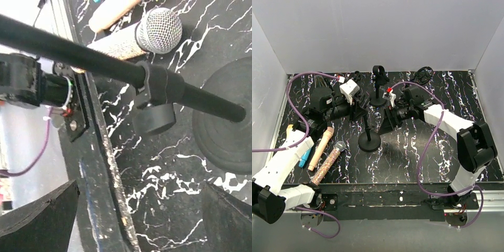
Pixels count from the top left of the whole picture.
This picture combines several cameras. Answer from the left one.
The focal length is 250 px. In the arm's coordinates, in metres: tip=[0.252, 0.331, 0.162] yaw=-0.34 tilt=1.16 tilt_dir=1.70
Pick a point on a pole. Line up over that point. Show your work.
Pole: at (65, 53)
Spot straight below the gripper: (243, 182)
Offset right in the image: about 0.006 m (measured parallel to the ground, though from here the point appears left of the landing spot)
Offset up in the image: about 0.063 m
Image right, in the arm's axes = (cos(yaw), sin(yaw)) = (cos(-0.34), sin(-0.34)) = (0.943, -0.333)
Image up, in the arm's axes = (-sin(yaw), cos(yaw)) = (0.333, 0.943)
Move = offset right * image right + offset up * image up = 0.006 * (0.943, -0.333) + 0.063 * (0.333, 0.943) = (0.027, 0.057) m
New position = tip + move = (0.252, 0.331) + (0.027, 0.057) = (0.279, 0.388) m
Distance to move = sqrt(0.027^2 + 0.057^2) = 0.063 m
Lined up before moving (within 0.02 m)? 0.063 >= 0.02, so no
